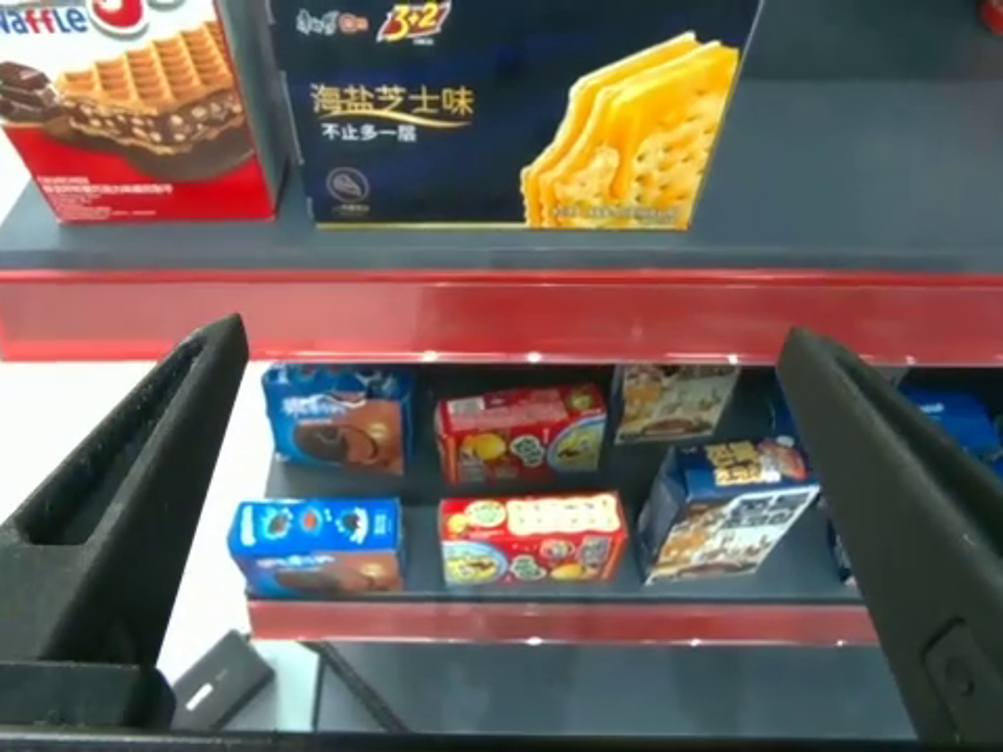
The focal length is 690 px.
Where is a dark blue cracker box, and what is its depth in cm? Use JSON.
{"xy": [316, 546], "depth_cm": 46.4}
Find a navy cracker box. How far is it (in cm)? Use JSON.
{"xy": [510, 113], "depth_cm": 20.0}
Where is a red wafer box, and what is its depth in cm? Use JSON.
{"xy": [138, 115], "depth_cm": 21.3}
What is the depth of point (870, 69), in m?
0.315
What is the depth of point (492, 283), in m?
0.227
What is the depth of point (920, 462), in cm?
9.4
